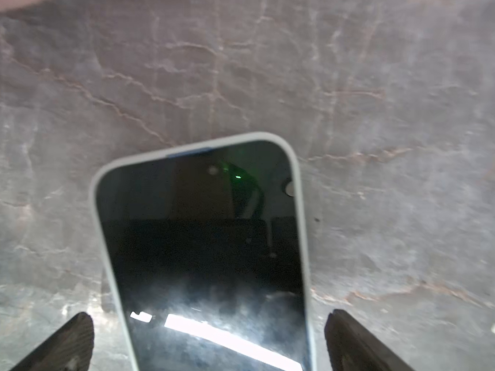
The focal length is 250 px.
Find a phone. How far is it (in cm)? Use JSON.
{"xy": [198, 211], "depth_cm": 9.7}
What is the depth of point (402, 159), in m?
0.10
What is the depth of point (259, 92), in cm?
9.2
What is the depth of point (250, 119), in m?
0.09
